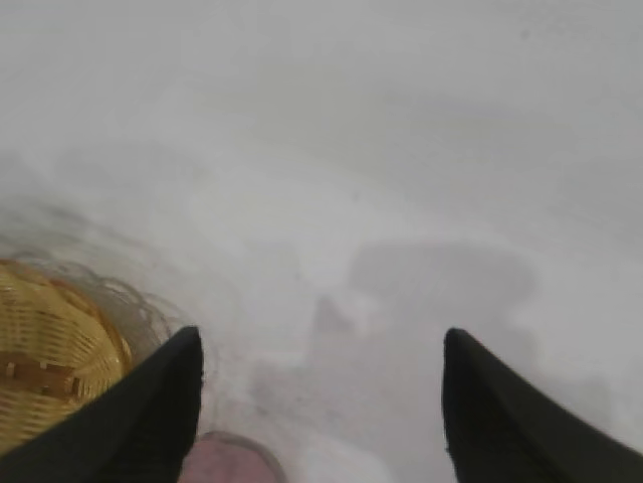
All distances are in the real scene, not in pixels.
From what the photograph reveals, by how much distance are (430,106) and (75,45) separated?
8.63 inches

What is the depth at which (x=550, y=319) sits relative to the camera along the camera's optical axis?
0.767ft

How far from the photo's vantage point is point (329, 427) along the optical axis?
9.58 inches

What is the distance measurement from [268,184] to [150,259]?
0.08m

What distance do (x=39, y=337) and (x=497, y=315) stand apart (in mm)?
229

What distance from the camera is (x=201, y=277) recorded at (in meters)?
0.27

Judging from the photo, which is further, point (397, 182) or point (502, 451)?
point (397, 182)

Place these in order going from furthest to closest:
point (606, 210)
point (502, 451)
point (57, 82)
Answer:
1. point (57, 82)
2. point (606, 210)
3. point (502, 451)

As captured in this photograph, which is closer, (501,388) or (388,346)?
(501,388)

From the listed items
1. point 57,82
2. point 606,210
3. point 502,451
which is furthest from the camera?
point 57,82

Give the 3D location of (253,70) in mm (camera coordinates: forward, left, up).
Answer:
(291, 40, 90)

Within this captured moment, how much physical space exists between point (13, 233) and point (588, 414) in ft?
1.02

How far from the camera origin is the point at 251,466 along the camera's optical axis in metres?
0.23

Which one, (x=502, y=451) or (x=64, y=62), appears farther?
(x=64, y=62)

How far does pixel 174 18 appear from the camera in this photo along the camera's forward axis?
0.31 meters

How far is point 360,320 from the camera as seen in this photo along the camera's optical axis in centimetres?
25.0

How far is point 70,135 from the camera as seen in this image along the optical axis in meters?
0.31

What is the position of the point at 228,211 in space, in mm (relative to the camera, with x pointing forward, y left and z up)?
(276, 52, 10)

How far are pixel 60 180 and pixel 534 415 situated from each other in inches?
11.49

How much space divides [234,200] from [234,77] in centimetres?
7.2

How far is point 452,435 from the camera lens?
0.11 metres

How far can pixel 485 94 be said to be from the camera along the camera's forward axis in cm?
26.1

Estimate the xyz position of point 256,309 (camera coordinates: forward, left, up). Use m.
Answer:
(0.261, 0.035, -0.040)
